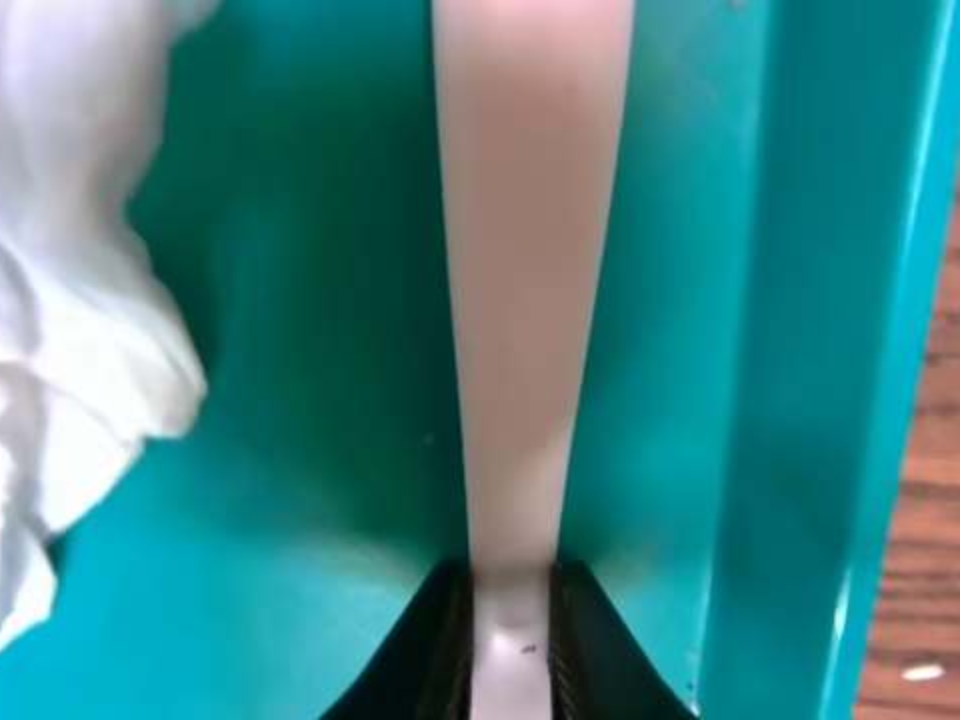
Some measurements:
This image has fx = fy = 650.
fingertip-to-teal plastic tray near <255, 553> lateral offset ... 0.037 m left
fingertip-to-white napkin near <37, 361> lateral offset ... 0.053 m left
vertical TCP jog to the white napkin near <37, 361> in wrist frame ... 0.041 m up
